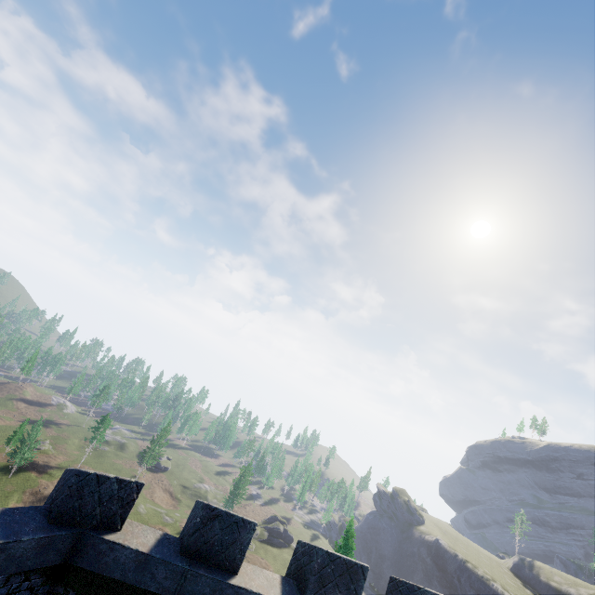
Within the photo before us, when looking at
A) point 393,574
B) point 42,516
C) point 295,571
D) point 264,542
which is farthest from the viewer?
point 393,574

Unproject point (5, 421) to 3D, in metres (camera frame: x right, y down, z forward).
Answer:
(-69.41, 29.46, 70.62)

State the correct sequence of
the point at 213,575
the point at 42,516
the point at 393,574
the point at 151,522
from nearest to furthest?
the point at 42,516 → the point at 213,575 → the point at 151,522 → the point at 393,574

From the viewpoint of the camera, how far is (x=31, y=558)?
5109mm

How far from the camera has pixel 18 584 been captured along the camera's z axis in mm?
5043

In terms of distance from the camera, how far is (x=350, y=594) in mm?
6941

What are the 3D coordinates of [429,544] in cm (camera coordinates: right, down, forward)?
(3444, 6461, 7788)

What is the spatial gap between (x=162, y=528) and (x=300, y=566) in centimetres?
7031

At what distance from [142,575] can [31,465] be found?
77247 millimetres

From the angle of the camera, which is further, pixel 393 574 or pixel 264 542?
pixel 393 574

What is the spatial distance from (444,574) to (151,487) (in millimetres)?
74503

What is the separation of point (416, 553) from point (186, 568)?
99843 millimetres

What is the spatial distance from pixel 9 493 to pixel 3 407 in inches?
1458

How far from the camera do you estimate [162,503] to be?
71562 mm

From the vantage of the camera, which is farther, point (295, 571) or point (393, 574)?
point (393, 574)

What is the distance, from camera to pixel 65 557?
5566 millimetres

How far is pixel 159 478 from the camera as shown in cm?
7994

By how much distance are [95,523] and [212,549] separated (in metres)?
2.45

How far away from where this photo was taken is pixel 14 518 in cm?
531

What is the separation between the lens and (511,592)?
64.9m

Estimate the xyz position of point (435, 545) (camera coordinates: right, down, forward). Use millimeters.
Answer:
(35501, 63710, 76500)

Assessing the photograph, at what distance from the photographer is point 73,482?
576cm
